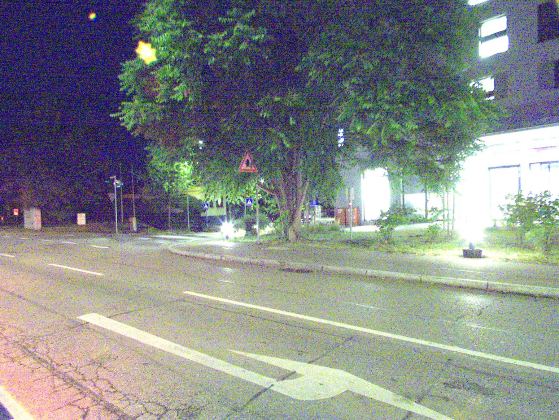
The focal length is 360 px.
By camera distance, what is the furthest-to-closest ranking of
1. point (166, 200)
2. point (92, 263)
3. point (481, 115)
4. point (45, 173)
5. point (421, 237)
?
point (166, 200)
point (45, 173)
point (421, 237)
point (92, 263)
point (481, 115)

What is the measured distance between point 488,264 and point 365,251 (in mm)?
3097

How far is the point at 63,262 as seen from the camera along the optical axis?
33.8 ft

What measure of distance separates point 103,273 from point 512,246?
36.0 ft

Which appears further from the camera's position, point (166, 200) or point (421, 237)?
point (166, 200)

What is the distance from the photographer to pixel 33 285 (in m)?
6.99

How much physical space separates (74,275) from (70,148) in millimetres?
26487

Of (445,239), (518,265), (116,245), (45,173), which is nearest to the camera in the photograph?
(518,265)

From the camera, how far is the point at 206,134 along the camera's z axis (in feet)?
48.2

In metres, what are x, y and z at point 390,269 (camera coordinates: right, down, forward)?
(2.34, 1.22, 7.69)

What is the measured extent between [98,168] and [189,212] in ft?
35.2

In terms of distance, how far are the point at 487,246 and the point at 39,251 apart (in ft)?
50.6

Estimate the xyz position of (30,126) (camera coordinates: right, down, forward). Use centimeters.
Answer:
(-2065, -670, 2901)

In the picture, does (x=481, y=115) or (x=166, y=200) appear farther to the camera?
(x=166, y=200)

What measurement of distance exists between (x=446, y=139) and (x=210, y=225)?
3622 cm

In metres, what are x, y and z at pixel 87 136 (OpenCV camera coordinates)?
(-16.66, -6.18, 30.64)

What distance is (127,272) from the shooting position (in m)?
8.48

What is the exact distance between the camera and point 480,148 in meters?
11.6

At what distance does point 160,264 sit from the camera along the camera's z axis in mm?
9846

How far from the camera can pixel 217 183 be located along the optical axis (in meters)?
14.3

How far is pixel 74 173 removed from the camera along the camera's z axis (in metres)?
28.7

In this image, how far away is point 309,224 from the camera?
17251 mm

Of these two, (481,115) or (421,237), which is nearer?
(481,115)
